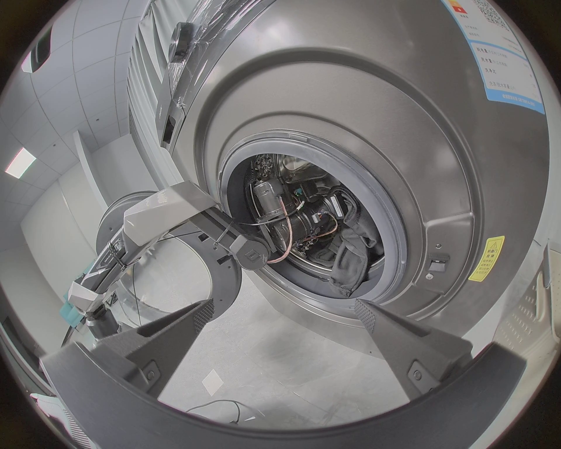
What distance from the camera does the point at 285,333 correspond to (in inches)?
21.37

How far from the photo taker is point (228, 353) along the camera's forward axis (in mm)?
530

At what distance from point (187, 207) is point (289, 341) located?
1.963 ft

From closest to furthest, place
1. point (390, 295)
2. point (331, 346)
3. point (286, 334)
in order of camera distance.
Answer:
point (390, 295), point (331, 346), point (286, 334)

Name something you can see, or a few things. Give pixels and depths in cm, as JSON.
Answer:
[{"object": "garment", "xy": [350, 260], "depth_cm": 30.6}]

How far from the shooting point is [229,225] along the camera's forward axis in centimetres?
23.0

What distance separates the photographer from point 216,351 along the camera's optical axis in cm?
54.9

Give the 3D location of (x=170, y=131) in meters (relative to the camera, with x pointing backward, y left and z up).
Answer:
(-0.251, 0.238, 0.199)

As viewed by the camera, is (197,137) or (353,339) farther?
(353,339)

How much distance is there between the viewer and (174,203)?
0.604ft

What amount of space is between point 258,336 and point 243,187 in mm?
631

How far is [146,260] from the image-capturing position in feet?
1.019

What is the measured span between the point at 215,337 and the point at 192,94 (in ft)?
3.013

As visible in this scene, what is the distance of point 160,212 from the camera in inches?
6.84

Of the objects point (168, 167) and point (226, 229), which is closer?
point (226, 229)

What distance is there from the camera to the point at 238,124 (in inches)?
6.25

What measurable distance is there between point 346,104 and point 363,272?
0.277m

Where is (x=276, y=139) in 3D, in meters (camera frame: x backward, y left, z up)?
(-0.141, 0.005, 0.086)
